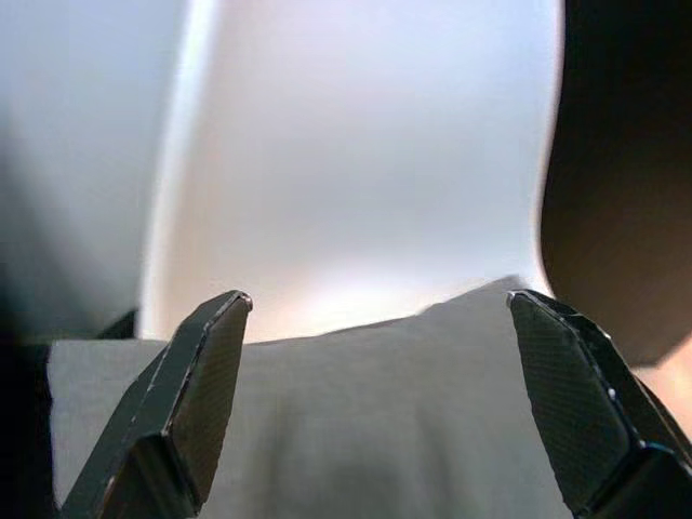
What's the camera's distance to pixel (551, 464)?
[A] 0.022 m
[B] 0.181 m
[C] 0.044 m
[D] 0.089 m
[D]

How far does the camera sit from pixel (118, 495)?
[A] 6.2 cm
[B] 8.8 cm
[A]

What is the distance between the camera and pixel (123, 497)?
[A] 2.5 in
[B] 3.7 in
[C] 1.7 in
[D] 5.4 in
[A]

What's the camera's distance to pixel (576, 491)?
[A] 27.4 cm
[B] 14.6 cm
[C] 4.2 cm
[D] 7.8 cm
[D]

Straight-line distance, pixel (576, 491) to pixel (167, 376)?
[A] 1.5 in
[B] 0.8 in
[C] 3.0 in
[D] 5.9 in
[C]

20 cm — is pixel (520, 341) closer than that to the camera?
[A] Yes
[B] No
[A]

